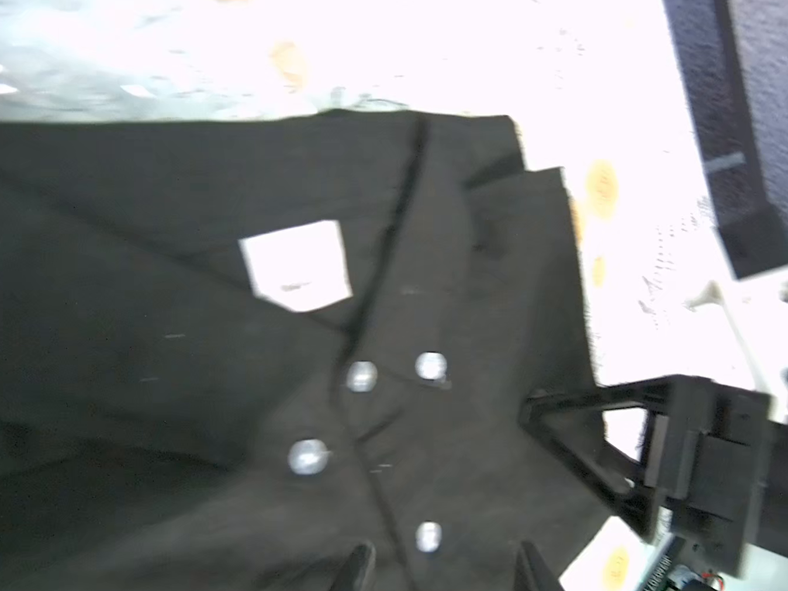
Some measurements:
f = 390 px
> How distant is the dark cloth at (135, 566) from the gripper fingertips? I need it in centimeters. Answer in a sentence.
The distance separating the dark cloth at (135, 566) from the fingertips is 9 cm.
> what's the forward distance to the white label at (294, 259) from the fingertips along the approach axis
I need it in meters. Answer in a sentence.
Along the gripper's pointing direction, the white label at (294, 259) lies ahead of the fingertips by 0.08 m.
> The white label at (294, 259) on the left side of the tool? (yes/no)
yes
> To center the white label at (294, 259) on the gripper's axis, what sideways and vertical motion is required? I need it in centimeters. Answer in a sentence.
The alignment correction needed for the white label at (294, 259) in the gripper's own frame is 5 cm left and 5 cm up.
